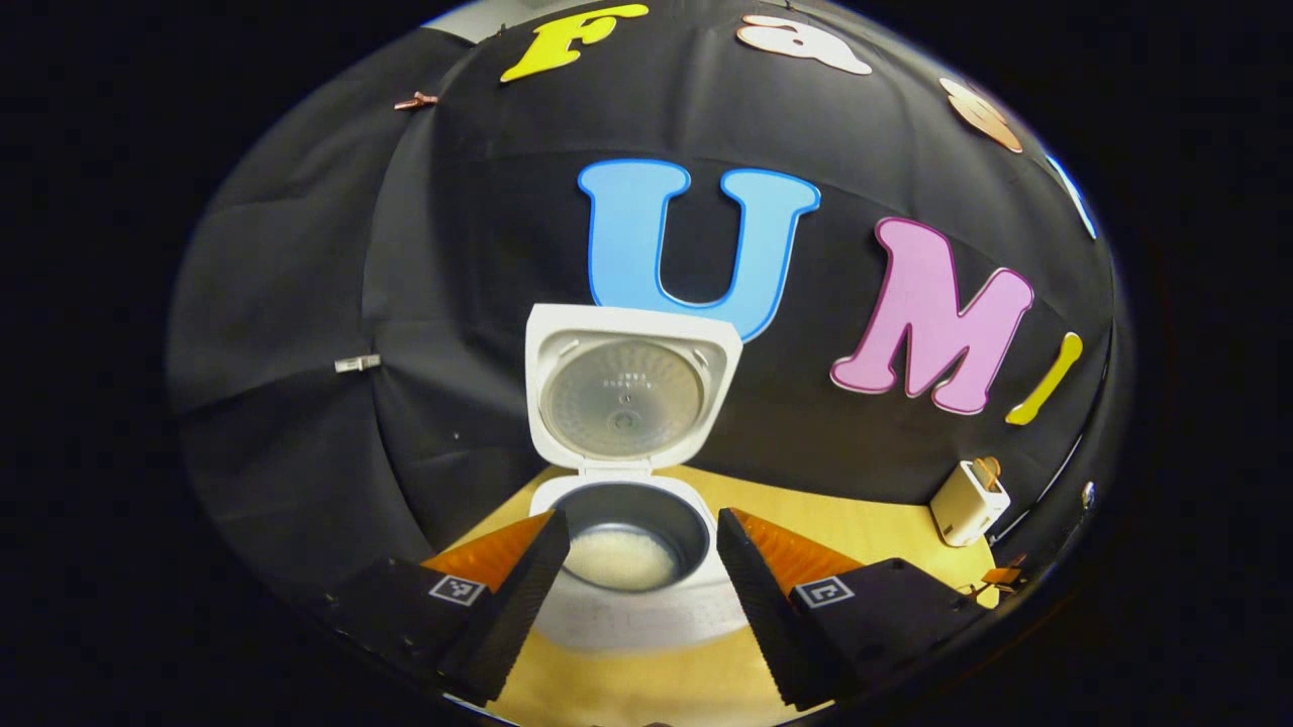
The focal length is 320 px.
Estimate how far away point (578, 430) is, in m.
0.392
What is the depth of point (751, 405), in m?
0.524
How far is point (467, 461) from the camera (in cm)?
69.5
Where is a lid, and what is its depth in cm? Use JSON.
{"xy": [630, 370], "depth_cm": 35.7}
